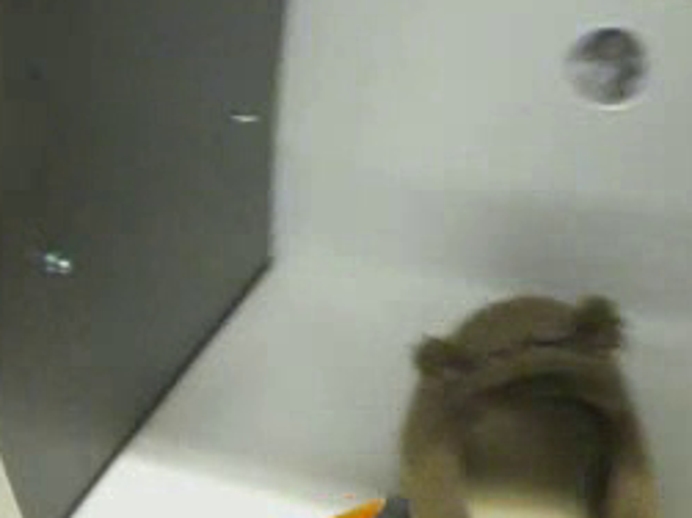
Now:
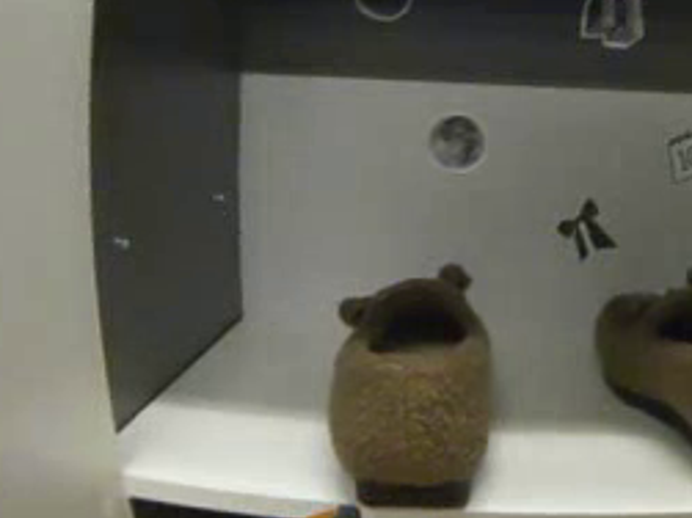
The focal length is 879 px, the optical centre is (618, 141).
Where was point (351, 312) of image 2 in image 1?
[431, 362]
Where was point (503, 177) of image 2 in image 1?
[667, 124]
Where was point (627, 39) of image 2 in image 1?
out of view
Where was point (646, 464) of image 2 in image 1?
out of view
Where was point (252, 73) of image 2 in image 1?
out of view
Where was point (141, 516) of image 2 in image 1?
out of view
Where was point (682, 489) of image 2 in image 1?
out of view
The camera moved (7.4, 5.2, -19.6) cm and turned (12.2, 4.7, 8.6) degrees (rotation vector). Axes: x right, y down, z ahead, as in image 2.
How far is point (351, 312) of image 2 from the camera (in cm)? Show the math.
Same point in image 1: (431, 362)
Lens distortion: too large to triangulate
Depth by eye ~ 47.2 cm
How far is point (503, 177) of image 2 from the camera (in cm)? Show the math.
Same point in image 1: (667, 124)
Lens distortion: small
With the camera's turn undone = (667, 124) rotated by (-12.2, -4.7, -8.6) degrees = (606, 311)
Parallax in y = 311 - 177 = 134 px
Pixels from centre = 311 - 141 = 170 px
Depth = (focal length * move down - pixels from centre * move ahead) / parallax = (879 * 5.2 - 170 * (-19.6)) / 134 = (4570.8 - (-3332)) / 134 = 7902.8 / 134 = 59.0 cm
